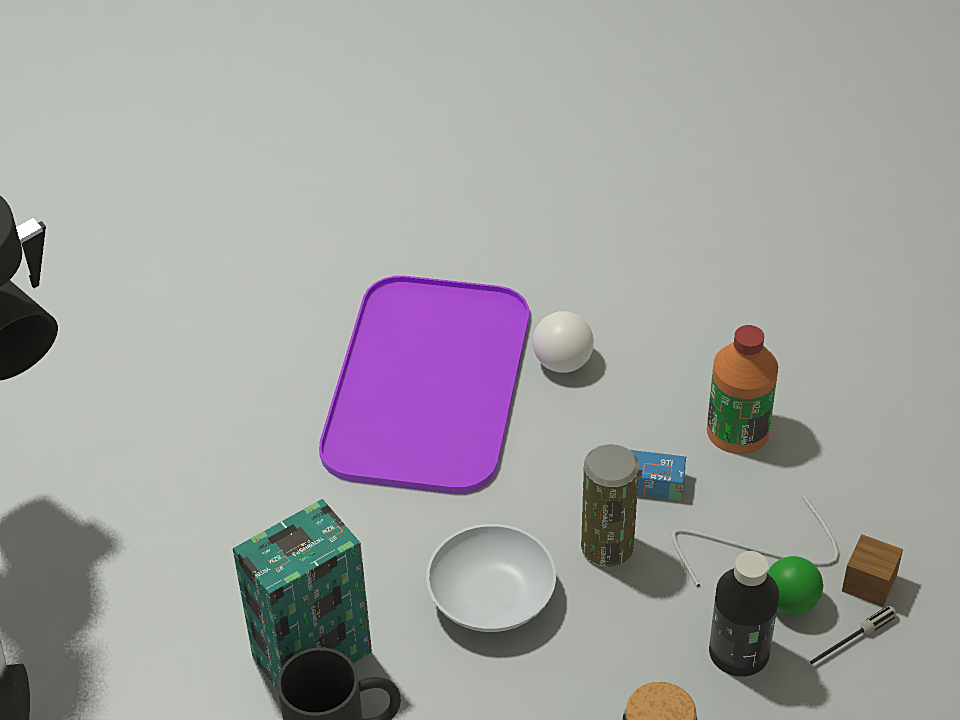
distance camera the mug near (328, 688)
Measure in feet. 5.7
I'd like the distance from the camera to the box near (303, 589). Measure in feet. 5.6
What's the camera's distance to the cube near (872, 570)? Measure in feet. 6.0
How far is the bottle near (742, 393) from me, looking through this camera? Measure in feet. 6.3
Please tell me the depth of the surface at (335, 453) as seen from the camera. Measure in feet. 6.6
